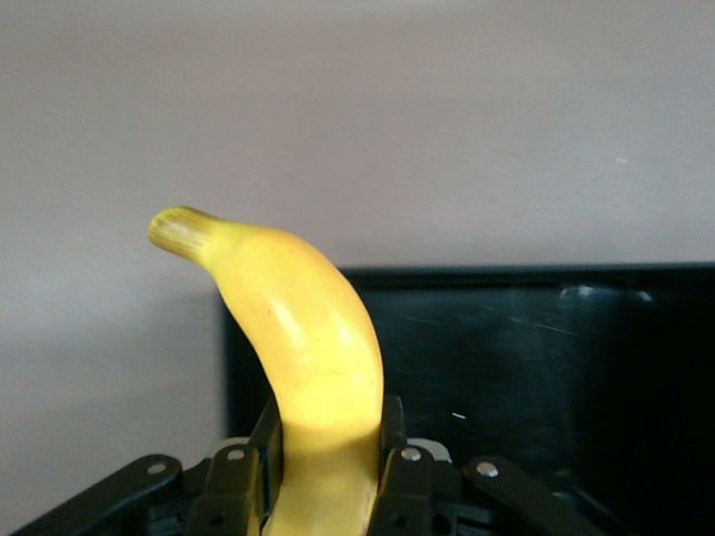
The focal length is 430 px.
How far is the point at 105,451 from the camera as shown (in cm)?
31.8

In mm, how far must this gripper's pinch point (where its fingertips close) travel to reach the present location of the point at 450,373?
191

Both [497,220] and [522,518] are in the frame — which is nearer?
[522,518]

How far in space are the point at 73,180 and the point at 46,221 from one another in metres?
0.04

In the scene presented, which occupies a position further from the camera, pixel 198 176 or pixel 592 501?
pixel 592 501

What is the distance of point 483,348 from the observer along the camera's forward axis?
33.9 cm

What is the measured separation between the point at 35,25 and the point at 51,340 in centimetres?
23.0

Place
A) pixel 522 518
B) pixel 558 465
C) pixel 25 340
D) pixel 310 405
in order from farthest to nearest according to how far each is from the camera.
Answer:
pixel 558 465 → pixel 25 340 → pixel 310 405 → pixel 522 518

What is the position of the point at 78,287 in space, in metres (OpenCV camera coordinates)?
(-0.208, 0.011, 0.316)

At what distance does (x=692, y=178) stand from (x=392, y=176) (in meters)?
0.25

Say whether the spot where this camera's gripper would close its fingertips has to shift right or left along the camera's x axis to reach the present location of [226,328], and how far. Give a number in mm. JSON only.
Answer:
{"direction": "left", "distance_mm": 91}

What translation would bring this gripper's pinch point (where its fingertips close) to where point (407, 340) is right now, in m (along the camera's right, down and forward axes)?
(0.046, -0.010, 0.170)

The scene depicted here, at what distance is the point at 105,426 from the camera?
318mm

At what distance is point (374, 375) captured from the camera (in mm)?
142

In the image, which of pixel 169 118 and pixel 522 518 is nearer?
pixel 522 518

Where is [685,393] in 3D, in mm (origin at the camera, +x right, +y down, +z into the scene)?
(236, 88, 312)

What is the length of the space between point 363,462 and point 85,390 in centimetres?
27.2

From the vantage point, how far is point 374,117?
33.5 cm

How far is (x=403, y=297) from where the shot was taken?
33.4 centimetres

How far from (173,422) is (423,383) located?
191 mm

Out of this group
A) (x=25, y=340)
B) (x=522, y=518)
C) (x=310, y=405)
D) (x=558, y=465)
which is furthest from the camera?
(x=558, y=465)

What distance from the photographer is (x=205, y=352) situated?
32.4cm

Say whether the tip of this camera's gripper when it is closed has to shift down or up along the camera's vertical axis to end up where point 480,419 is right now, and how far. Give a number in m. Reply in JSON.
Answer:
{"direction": "down", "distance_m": 0.053}

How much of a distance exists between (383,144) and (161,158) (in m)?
0.17

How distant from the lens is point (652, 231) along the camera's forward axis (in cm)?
35.3

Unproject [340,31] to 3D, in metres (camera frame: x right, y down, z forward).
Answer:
(-0.016, -0.186, 0.333)

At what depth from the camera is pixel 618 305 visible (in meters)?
0.35
